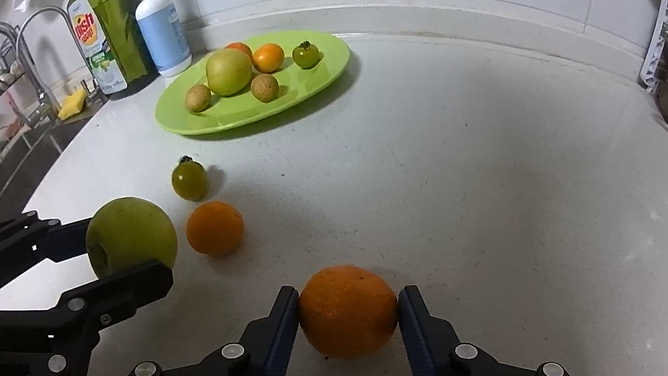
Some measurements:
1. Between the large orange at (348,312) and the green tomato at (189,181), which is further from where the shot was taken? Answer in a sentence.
Given the green tomato at (189,181) and the large orange at (348,312), the farther one from the lens is the green tomato.
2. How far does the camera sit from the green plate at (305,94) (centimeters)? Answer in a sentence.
The z-distance from the camera to the green plate at (305,94) is 23.4 centimeters.
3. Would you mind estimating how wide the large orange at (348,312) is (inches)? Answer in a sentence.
The real width of the large orange at (348,312) is roughly 1.5 inches.
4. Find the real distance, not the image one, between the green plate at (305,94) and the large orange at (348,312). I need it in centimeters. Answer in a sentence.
In the real scene, the green plate at (305,94) and the large orange at (348,312) are separated by 18.7 centimeters, point to point.
